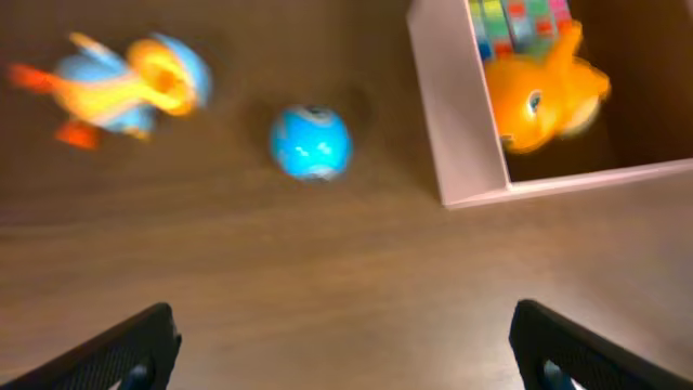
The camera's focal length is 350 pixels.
(1) Quick one: depth of the point at (229, 354), in cm?
Solution: That's 28.2cm.
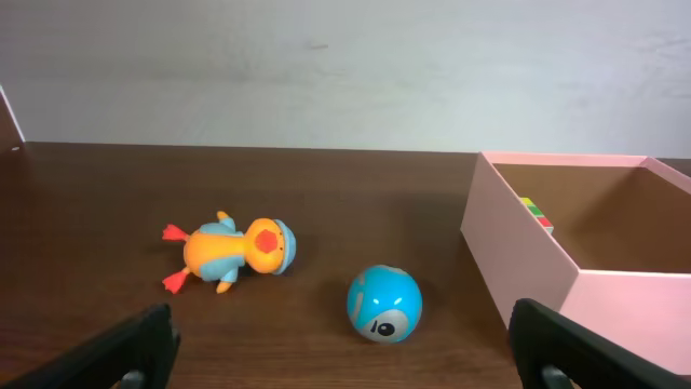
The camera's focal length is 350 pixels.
(2) Quick one: depth of the point at (225, 47), in cm?
Solution: That's 53.9cm.
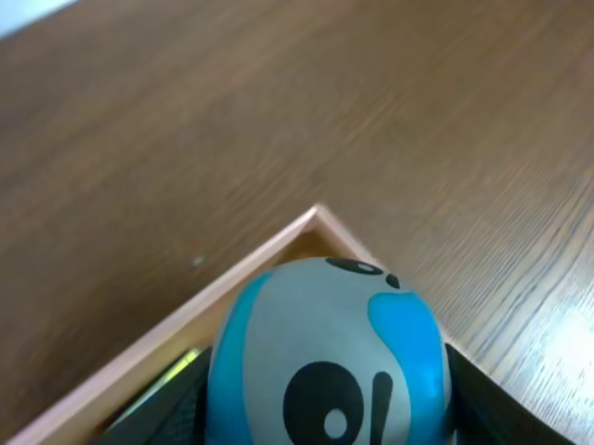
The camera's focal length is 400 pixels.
(3) Quick one: depth of the point at (360, 208), in cm?
Solution: That's 27.5cm.
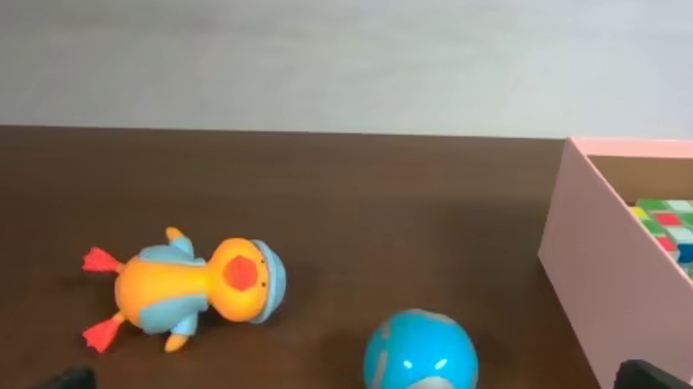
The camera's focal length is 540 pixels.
(4) Quick one: depth of the point at (173, 360), in cm?
Solution: That's 32.2cm.
